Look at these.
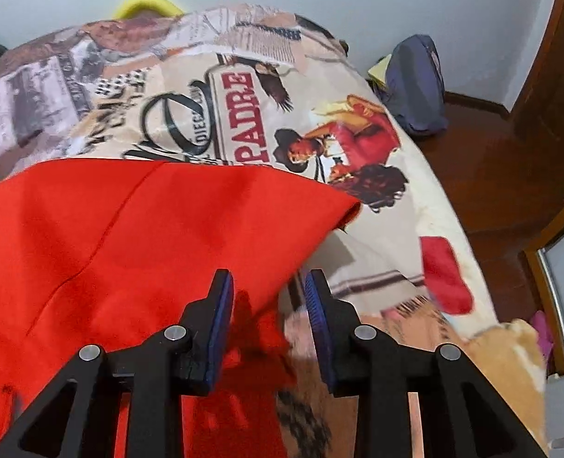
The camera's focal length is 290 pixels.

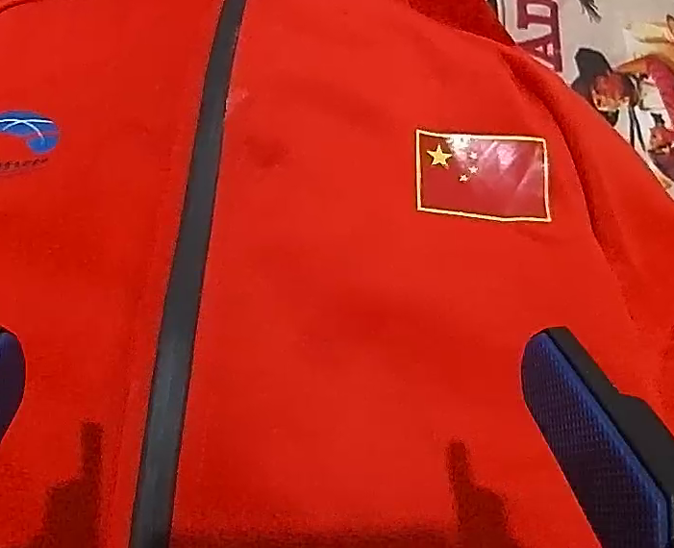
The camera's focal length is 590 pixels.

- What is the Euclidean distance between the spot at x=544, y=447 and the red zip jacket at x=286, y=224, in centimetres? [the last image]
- They're about 11.9 cm apart.
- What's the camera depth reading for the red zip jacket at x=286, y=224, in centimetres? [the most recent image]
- Depth: 20.8 cm.
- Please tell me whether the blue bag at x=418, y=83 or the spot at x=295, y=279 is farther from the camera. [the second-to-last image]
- The blue bag at x=418, y=83 sits farther back.
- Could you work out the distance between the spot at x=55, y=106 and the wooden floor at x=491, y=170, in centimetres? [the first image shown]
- 161.6 cm
